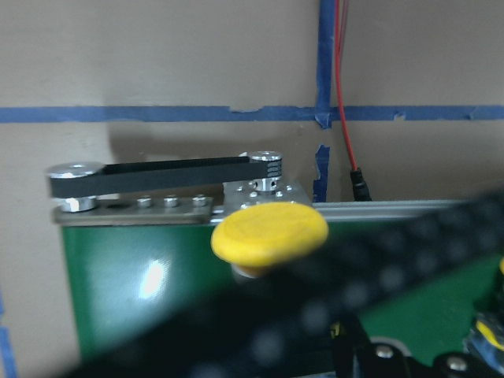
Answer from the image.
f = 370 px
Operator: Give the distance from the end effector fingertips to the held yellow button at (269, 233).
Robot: around 3.9 centimeters
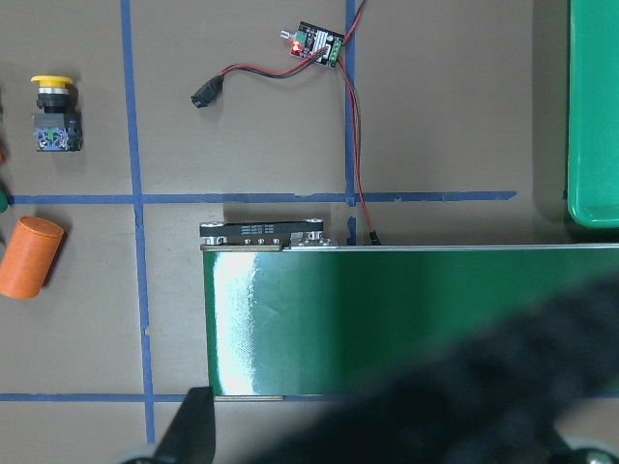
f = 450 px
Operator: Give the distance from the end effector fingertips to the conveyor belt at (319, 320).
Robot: around 28.9 centimeters
